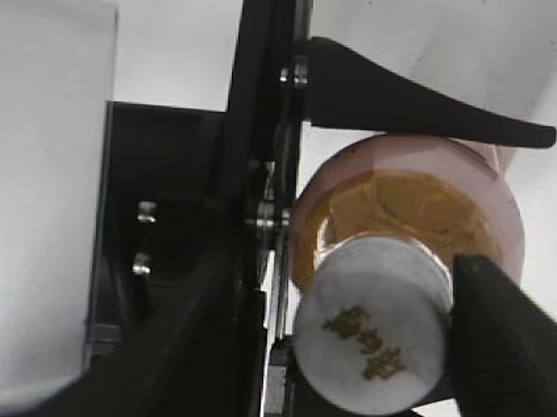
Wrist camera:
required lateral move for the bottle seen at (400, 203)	right
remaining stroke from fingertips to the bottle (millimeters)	44
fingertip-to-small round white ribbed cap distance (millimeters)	6
